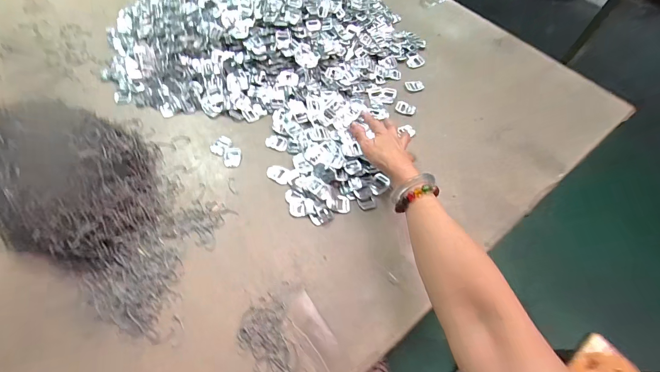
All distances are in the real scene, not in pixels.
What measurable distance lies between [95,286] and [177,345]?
14.5 cm

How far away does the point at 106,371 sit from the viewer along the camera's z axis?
0.380 m

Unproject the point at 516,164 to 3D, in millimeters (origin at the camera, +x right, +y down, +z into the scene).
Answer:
(329, -38, 544)

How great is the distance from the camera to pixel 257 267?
0.455 meters

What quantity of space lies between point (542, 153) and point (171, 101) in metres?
0.715

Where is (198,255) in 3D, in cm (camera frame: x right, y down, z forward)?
(-19.6, 10.3, 46.2)

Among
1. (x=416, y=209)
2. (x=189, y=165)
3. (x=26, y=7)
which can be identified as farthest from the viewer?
(x=26, y=7)

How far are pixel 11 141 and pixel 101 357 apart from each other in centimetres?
30.4

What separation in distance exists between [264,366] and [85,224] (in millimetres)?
311

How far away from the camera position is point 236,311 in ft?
1.394

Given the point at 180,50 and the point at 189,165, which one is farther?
the point at 180,50

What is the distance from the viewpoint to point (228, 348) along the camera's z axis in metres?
0.401

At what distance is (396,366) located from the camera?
38.53 inches

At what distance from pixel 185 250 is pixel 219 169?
151 mm

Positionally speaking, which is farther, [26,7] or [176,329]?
[26,7]

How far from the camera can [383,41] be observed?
0.723 meters

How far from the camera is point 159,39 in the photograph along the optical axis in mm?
647

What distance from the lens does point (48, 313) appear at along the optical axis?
411 millimetres

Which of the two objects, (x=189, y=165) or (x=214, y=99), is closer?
(x=189, y=165)

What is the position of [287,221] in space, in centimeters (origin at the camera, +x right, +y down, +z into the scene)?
(-6.9, 5.7, 49.6)

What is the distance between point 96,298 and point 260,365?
24.2 centimetres

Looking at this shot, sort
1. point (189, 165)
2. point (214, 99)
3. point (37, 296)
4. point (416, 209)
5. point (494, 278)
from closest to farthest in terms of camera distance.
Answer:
point (494, 278) → point (416, 209) → point (37, 296) → point (189, 165) → point (214, 99)

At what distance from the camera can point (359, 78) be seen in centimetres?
66.5
